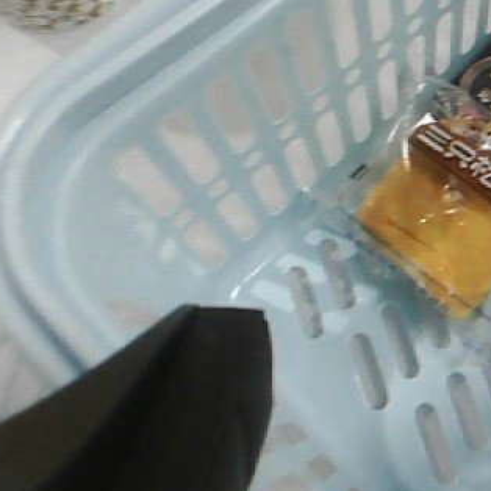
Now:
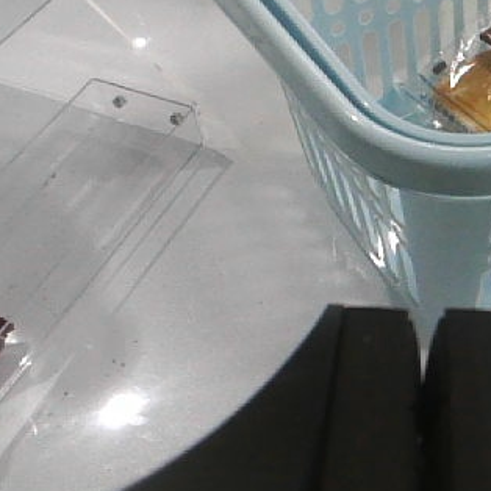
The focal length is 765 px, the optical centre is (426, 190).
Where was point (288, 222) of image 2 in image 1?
hidden
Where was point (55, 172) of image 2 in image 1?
out of view
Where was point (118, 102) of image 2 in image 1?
out of view
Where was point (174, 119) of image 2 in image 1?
hidden
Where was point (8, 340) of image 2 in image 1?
out of view
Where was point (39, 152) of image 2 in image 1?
out of view
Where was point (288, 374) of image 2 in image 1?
on the gripper
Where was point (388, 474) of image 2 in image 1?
on the gripper
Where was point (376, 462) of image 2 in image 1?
on the gripper
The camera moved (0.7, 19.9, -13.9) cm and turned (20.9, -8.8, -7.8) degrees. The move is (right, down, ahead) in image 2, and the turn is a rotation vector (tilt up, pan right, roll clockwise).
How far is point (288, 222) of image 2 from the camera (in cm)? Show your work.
In image 1: hidden, so can't triangulate
Depth by eye ~ 47.1 cm
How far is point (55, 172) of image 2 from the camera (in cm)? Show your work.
In image 1: out of view, so can't triangulate
Depth by eye ~ 50.1 cm
